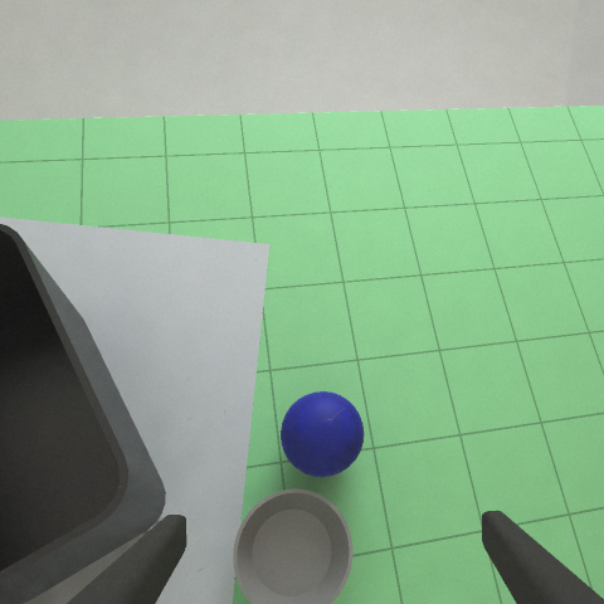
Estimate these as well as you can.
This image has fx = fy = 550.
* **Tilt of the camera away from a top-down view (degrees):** 24
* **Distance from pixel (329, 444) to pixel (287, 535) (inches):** 2.0
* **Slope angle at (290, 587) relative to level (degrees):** 0
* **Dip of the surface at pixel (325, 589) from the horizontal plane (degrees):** 66
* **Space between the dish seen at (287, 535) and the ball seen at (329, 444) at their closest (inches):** 0.3
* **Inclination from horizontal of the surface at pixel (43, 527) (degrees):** 0
